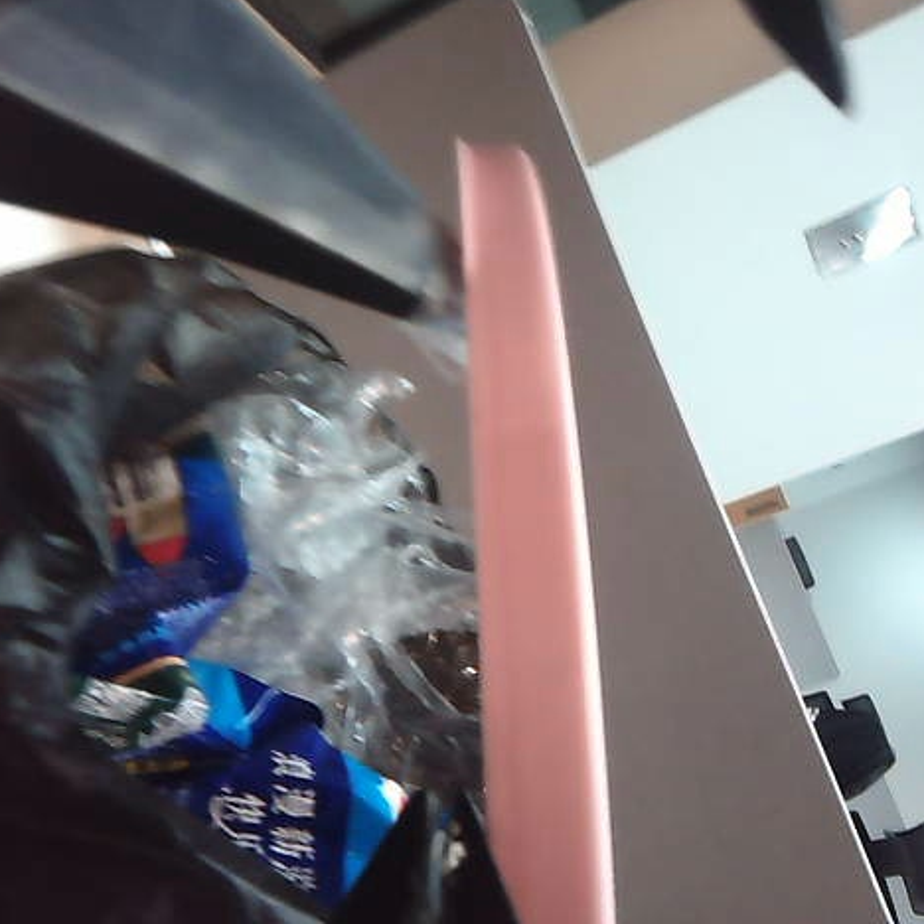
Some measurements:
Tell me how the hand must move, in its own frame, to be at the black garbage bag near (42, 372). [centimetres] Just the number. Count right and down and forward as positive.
(-7.7, -0.9, 8.0)
